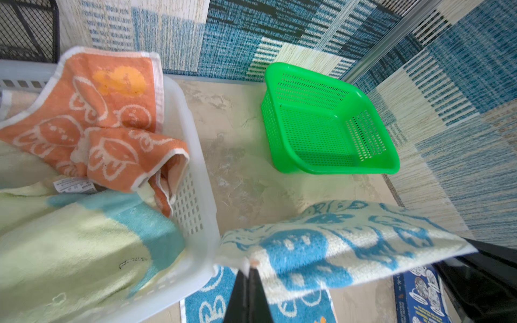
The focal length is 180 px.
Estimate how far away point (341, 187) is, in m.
0.483
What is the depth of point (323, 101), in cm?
55.0
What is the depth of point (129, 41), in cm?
34.7
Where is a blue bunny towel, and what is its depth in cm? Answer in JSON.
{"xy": [349, 242], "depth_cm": 13.2}
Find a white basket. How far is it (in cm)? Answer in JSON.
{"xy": [130, 308], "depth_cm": 15.4}
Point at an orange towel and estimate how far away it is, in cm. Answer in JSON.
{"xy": [63, 132], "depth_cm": 23.6}
